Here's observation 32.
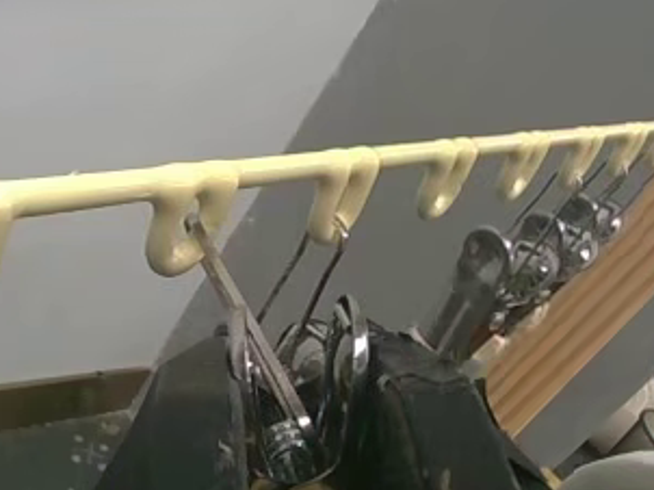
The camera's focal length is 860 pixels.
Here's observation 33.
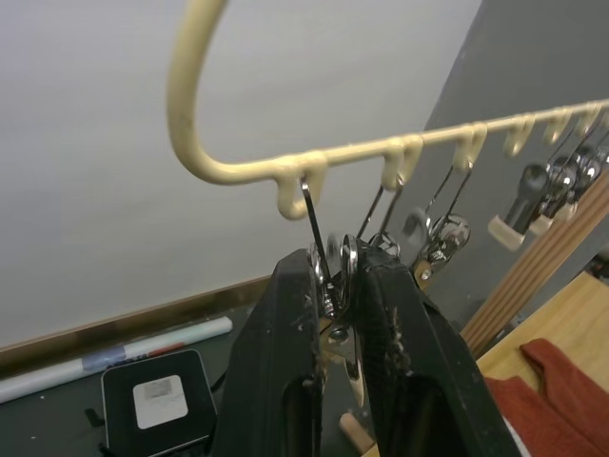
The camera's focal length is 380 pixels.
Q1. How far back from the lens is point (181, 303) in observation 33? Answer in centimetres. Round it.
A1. 100 centimetres.

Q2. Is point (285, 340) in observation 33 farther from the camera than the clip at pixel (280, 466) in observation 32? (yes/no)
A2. No.

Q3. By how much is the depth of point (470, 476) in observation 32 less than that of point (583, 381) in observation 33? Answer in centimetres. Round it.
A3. 32 centimetres.

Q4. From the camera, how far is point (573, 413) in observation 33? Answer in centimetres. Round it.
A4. 36 centimetres.

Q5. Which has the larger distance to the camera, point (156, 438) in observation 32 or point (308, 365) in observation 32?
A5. Point (308, 365) in observation 32.

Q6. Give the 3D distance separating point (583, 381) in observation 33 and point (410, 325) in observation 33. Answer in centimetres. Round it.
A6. 45 centimetres.

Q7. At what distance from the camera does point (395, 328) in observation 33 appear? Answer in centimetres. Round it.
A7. 7 centimetres.

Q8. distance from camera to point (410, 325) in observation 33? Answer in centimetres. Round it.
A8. 7 centimetres.

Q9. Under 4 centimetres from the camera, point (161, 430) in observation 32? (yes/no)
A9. No.

